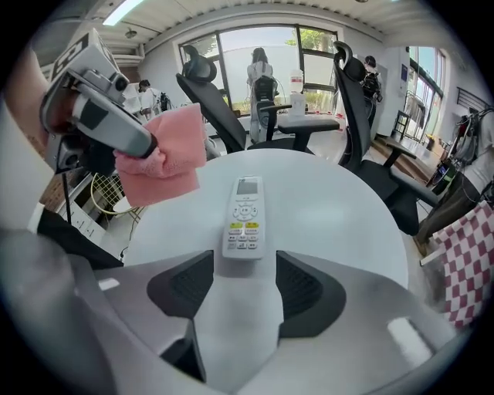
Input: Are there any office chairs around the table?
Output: Yes, there are black office chairs by the table.
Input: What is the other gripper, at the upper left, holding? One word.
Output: Cloth
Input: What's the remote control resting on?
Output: The remote is on the white round table.
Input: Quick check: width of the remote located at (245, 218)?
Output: 5.1 centimeters
